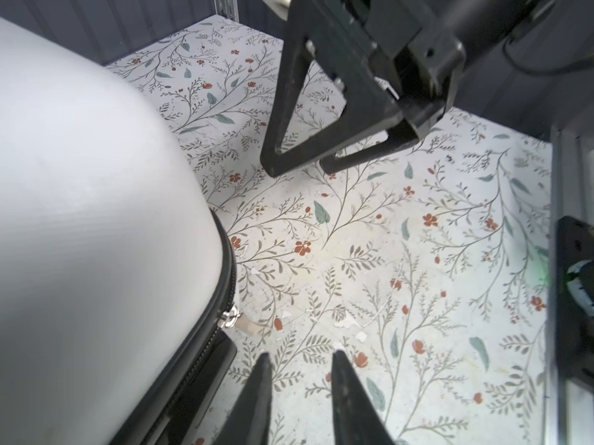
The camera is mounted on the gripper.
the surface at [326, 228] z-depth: 0.292 meters
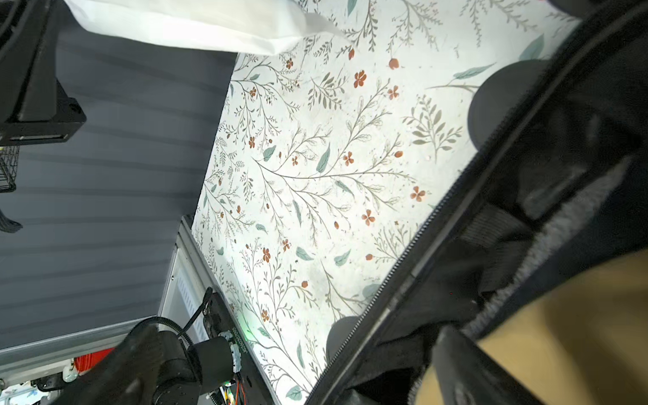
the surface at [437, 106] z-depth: 0.245 meters
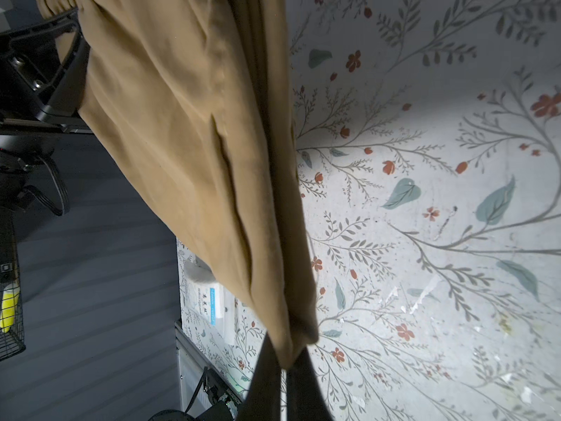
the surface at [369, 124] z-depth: 0.213 meters
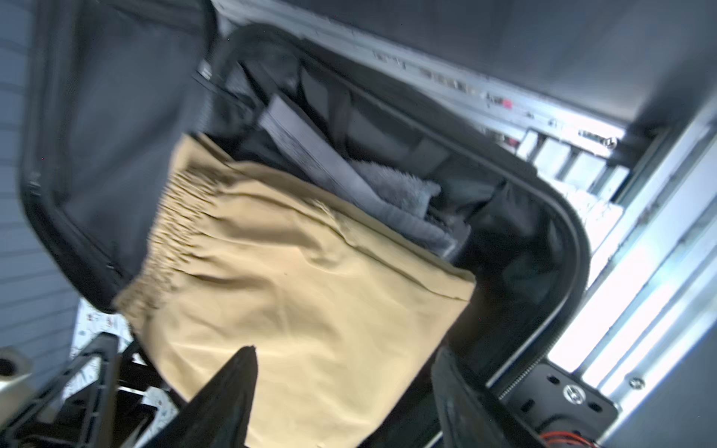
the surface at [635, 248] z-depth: 0.210 meters
